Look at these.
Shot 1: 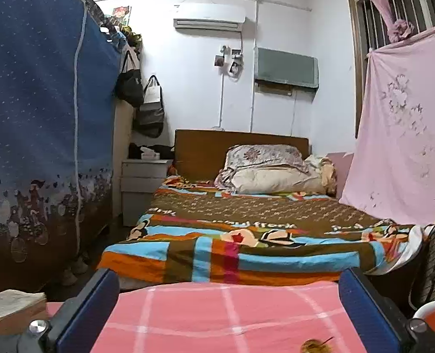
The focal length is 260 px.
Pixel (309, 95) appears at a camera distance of 2.72 meters.
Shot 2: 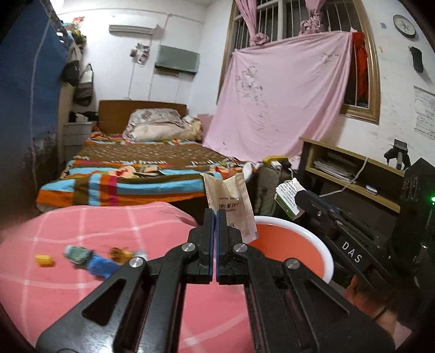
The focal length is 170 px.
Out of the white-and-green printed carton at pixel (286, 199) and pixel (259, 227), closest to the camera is the white-and-green printed carton at pixel (286, 199).
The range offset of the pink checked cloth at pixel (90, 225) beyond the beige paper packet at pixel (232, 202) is 0.09 meters.
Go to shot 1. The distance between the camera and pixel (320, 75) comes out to 2.53 meters.
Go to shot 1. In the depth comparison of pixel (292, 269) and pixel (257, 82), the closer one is pixel (292, 269).
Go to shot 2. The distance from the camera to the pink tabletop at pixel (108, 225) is 0.25 meters.
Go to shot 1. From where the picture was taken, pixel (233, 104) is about 2.68 meters away.
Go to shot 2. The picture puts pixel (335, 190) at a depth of 0.59 meters.
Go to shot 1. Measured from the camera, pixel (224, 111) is 2.68 meters away.
